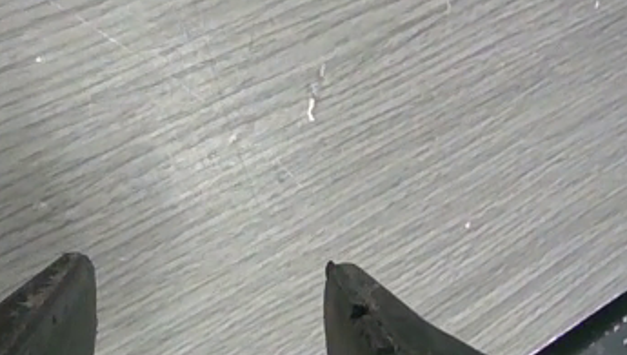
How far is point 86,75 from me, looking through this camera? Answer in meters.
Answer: Close to 0.192 meters.
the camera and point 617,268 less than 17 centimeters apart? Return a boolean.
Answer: false
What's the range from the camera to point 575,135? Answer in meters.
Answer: Estimated at 0.288 meters.
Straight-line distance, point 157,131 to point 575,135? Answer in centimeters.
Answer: I'd say 15.7 centimeters.
